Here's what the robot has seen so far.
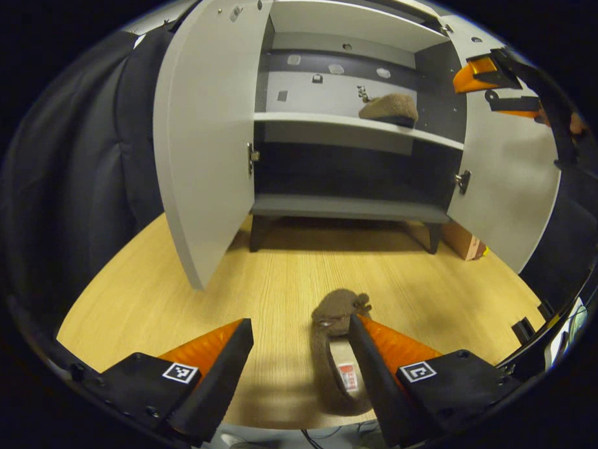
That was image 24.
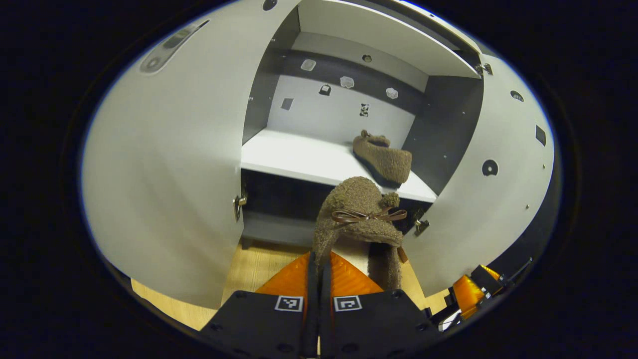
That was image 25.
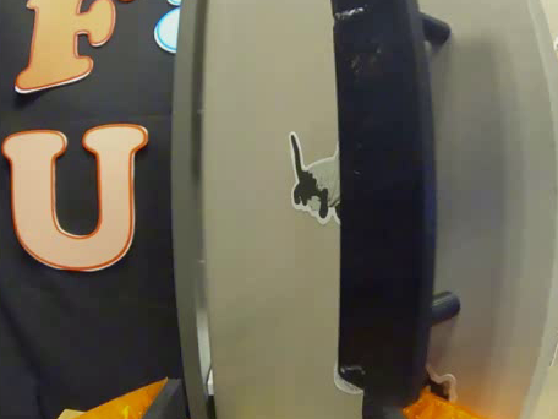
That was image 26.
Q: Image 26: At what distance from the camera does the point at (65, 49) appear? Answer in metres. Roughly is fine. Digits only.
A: 0.70
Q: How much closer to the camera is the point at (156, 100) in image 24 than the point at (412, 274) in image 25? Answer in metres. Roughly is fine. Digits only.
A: 0.34
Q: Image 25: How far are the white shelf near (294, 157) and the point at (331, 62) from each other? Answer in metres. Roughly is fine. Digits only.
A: 0.38
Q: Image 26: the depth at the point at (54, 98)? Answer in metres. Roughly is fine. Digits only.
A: 0.70
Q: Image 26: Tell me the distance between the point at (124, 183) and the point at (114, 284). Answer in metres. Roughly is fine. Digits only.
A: 0.23
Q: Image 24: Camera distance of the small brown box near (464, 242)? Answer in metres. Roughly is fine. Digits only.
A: 0.42
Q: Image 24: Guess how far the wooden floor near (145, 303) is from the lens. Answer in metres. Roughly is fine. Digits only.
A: 0.27
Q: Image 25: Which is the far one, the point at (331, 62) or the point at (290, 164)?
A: point at (331, 62)
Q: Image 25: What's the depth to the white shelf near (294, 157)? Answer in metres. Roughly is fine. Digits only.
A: 0.35
